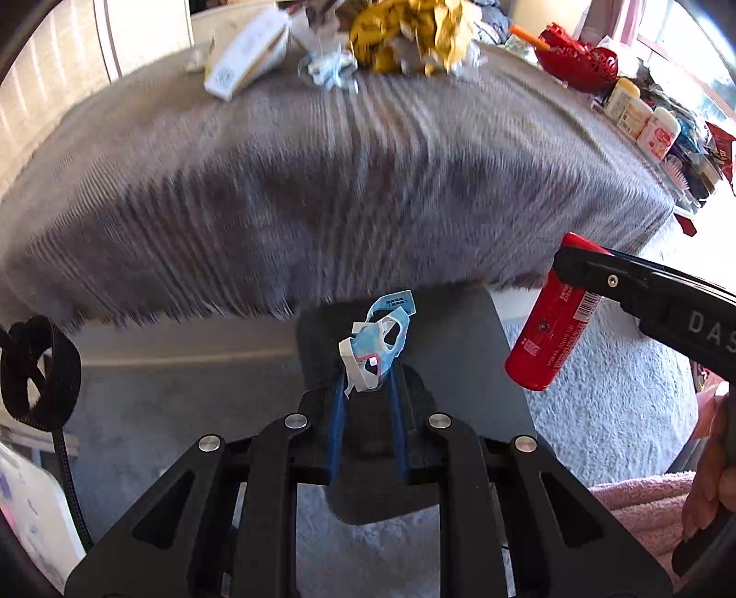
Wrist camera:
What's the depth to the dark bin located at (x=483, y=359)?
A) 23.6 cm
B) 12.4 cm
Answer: A) 23.6 cm
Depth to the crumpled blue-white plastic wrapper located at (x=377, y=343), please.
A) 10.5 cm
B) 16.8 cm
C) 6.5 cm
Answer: A) 10.5 cm
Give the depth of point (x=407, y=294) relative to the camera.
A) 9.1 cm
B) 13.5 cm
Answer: B) 13.5 cm
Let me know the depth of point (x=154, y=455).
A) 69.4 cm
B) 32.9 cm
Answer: B) 32.9 cm
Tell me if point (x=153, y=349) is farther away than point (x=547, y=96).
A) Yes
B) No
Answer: A) Yes
